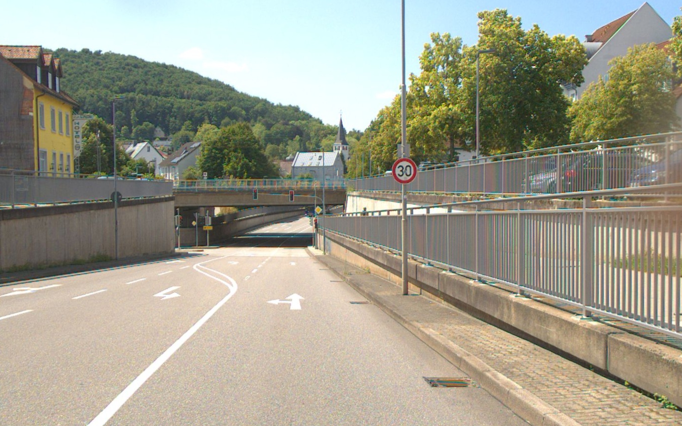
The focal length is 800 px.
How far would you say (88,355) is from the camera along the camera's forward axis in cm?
991

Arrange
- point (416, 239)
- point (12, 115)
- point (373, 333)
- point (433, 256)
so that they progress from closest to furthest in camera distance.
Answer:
1. point (373, 333)
2. point (433, 256)
3. point (416, 239)
4. point (12, 115)

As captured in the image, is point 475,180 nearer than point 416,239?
No

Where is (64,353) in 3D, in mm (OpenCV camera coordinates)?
(-3518, 1702, 10144)

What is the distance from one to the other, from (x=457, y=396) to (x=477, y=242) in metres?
6.10

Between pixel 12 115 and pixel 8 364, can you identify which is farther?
pixel 12 115

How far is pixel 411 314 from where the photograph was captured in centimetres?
1429

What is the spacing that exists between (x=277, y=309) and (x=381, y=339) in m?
5.14

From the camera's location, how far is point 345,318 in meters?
14.9

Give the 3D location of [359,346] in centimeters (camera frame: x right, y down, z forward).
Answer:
(25, 176, 1096)

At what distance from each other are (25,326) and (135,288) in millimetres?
9632

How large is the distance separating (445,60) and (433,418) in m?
42.7

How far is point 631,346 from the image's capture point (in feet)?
23.3

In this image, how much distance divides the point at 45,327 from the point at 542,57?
24029 mm

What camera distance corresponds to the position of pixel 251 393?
7.84 metres

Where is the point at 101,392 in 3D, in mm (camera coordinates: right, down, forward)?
(-2328, 1664, 7756)

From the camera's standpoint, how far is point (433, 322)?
1284 cm

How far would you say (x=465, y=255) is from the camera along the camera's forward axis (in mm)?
14559

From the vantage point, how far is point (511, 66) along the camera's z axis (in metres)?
30.7

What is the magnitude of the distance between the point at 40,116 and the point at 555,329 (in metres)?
54.7

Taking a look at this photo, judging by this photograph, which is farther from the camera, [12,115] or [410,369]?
[12,115]

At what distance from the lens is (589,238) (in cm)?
837

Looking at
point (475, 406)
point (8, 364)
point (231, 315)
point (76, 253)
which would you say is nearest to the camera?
point (475, 406)
